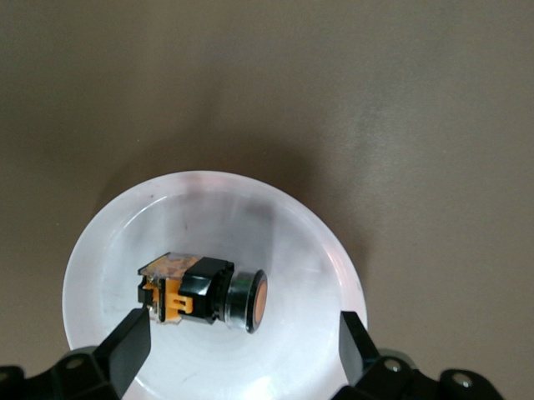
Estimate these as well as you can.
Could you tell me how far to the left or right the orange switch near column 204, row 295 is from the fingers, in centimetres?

left 2 centimetres

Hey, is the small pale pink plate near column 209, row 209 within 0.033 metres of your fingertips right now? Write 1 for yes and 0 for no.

0

